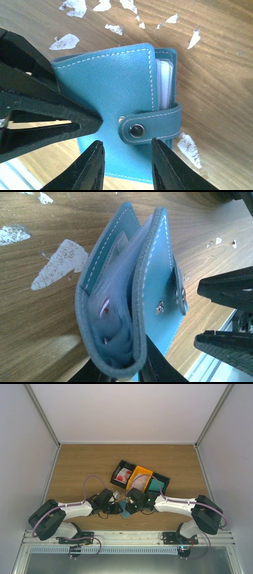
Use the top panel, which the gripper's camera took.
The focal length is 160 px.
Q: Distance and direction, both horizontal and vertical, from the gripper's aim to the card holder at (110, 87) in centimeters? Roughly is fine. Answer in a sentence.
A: It needs 1 cm left and 3 cm up.
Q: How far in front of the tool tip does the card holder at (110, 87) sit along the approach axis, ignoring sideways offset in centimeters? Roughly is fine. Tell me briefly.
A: 2 cm in the pointing direction.
